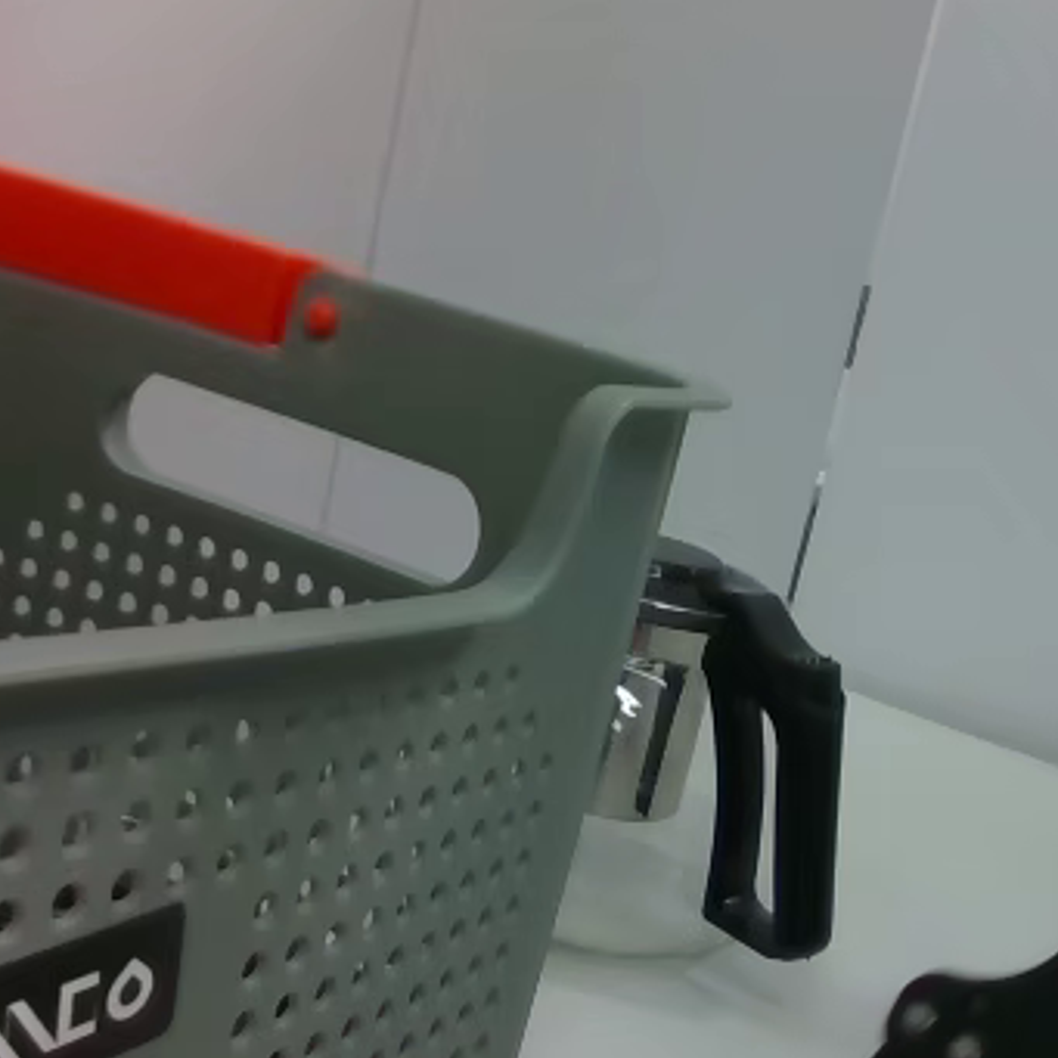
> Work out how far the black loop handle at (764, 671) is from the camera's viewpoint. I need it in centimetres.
55.5
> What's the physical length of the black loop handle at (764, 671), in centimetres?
11.0
